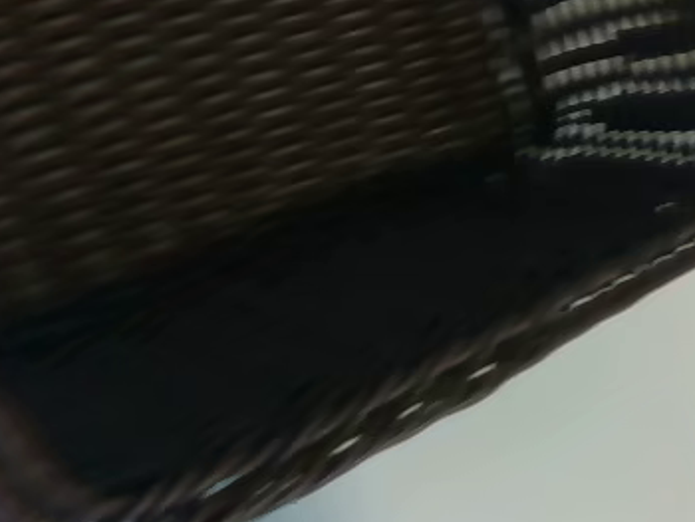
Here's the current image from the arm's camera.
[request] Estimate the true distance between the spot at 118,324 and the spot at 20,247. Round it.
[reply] Straight line: 3 centimeters.
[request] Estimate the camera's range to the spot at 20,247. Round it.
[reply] Maybe 29 centimeters.
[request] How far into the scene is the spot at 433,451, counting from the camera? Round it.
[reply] The camera is 40 centimeters from the spot at 433,451.
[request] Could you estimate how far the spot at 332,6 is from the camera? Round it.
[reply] Looks like 36 centimeters.
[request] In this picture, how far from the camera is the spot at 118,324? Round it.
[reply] I'd say 30 centimeters.
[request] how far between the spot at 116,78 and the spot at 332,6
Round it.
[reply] Somewhere around 9 centimeters.
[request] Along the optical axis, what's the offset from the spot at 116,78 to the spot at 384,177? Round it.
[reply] The gap is 6 centimeters.
